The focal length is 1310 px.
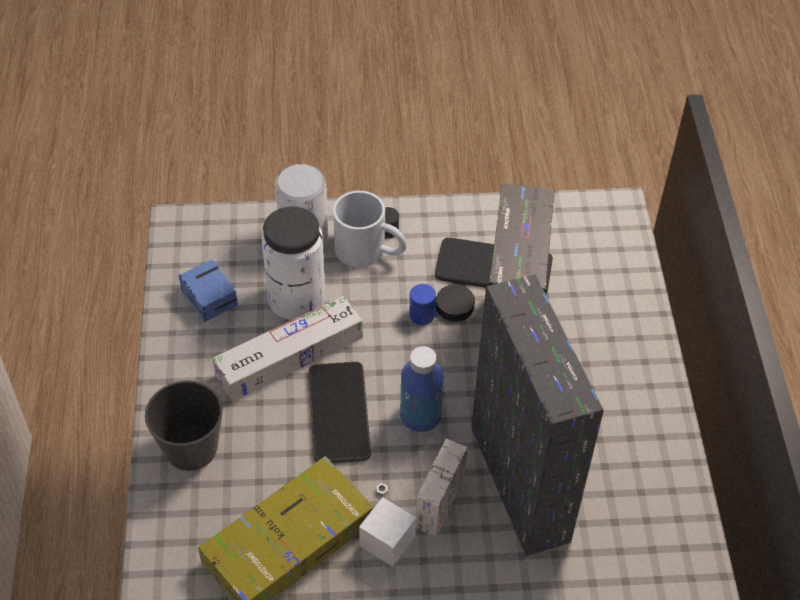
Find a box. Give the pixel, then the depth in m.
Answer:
[287,348], 1.638 m

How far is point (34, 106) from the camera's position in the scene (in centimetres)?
281.4

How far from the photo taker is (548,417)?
4.242 ft

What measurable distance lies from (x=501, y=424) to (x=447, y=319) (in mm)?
276

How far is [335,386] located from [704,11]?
5.842 ft

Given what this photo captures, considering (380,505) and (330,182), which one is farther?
(330,182)

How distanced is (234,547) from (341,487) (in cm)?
14.1

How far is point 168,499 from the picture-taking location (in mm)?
1548

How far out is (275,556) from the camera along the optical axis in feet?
4.80

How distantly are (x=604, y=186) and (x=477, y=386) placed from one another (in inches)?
49.18

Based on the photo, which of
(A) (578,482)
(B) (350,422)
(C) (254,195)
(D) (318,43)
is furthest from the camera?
(D) (318,43)

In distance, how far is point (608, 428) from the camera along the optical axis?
5.306ft

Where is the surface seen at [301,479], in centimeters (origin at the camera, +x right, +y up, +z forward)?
(-11.4, -20.8, 152.4)

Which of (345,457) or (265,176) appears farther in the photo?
(265,176)

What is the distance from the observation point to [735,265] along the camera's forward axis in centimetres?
156.6

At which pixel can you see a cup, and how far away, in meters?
(185, 423), 1.601 meters

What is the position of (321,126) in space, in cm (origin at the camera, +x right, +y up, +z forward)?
(-16.7, 36.9, 278.8)

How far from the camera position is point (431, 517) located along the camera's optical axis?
1492 mm

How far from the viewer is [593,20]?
301.3 centimetres
